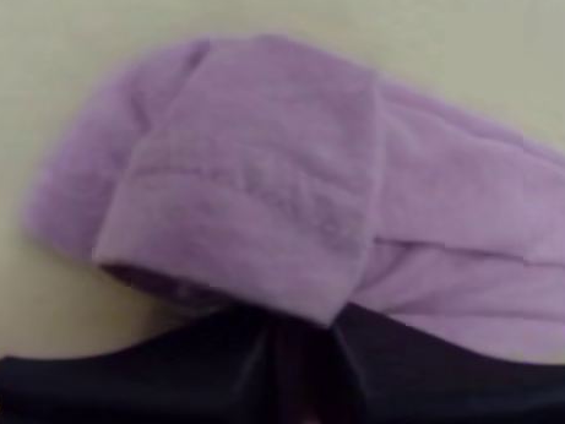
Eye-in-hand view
How far is pixel column 467, row 106 from me, looking through this camera? [cm] -> Approximately 17.8 cm
Tell me by how much pixel column 504, row 61 is farther from the camera than pixel column 266, row 69. [cm] -> Approximately 8.9 cm
Pixel column 387, row 55 to pixel column 63, row 161, how far? [cm] -> Approximately 12.7 cm
Which has the larger distance to the camera, pixel column 387, row 55 or pixel column 131, row 304? -> Pixel column 387, row 55
